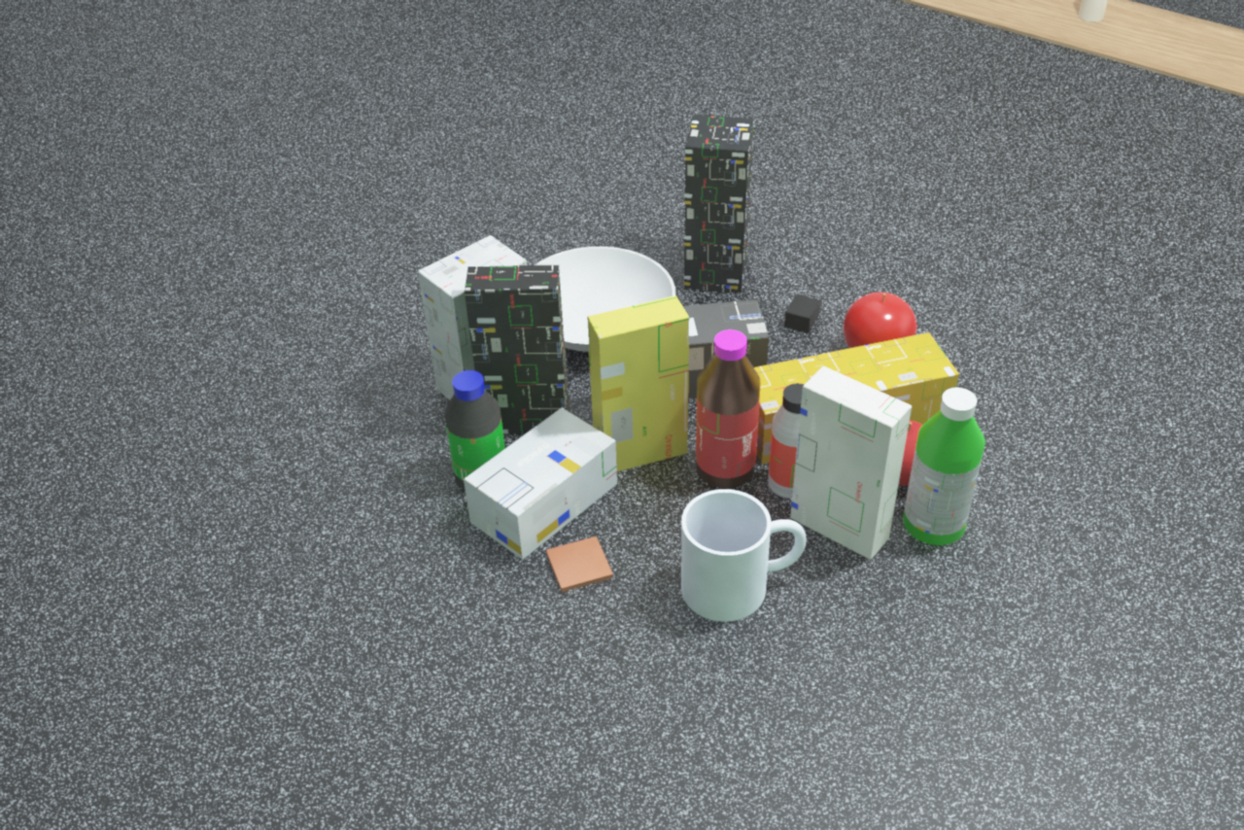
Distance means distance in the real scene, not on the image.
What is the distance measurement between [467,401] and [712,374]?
23.8 centimetres

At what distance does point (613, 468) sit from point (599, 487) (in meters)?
0.02

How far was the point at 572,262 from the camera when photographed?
1545mm

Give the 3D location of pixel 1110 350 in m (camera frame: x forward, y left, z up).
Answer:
(1.450, -0.551, 0.073)

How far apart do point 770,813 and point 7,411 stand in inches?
37.18

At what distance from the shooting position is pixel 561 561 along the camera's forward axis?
1.23 m

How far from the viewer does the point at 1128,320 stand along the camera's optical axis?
148.9 centimetres

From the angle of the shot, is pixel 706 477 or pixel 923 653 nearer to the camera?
pixel 923 653

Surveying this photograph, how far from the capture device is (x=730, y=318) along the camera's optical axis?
1385 mm

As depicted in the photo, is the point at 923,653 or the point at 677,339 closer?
the point at 923,653

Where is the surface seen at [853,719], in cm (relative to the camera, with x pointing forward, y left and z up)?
(109.9, -19.8, -26.1)

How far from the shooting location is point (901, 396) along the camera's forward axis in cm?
131.7

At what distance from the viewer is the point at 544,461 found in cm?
125.2

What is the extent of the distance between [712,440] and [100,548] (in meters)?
0.61

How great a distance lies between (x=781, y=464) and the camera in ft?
4.15

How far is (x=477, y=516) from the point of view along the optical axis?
1260 mm

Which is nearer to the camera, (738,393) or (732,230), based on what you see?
(738,393)

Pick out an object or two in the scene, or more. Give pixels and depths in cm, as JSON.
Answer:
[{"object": "bottle", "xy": [472, 426], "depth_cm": 124.8}]
